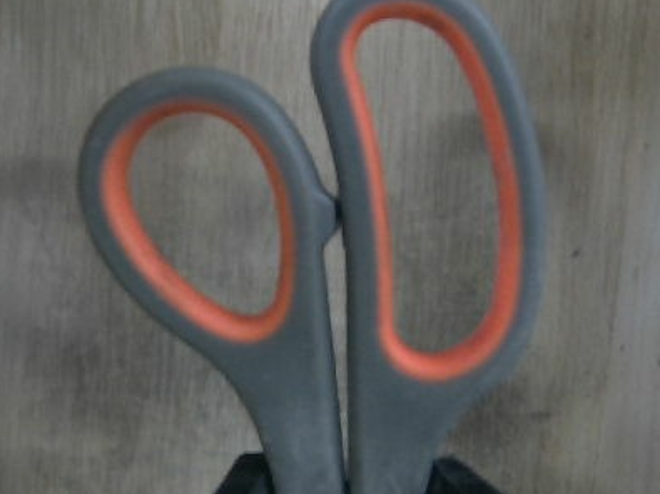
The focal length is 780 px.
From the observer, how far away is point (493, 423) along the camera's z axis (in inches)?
7.90

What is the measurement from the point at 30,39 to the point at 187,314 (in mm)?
84

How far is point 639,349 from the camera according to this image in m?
0.186

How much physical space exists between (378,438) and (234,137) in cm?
7.9

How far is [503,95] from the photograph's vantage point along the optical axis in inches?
6.99

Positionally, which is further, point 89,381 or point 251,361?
point 89,381

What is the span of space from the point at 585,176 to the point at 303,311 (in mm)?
92

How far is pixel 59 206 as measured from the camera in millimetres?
182

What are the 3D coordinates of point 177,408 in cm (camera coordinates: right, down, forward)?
(-3.8, 4.0, 19.2)

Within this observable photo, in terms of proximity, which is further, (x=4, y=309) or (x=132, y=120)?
(x=4, y=309)

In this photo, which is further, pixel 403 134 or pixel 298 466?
pixel 403 134

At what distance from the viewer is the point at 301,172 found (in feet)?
0.445

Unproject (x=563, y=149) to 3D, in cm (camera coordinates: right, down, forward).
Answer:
(5.7, -2.4, 19.2)

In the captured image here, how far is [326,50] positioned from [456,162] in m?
0.063

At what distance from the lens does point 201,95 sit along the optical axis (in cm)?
13.4

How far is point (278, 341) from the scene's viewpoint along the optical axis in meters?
0.140

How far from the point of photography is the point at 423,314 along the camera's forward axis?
194 mm

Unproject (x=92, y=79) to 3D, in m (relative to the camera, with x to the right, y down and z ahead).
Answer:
(-0.056, -0.039, 0.178)

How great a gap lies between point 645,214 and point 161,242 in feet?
0.376

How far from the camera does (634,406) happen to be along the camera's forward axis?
0.615 ft

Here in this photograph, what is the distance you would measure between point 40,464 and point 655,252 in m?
0.155
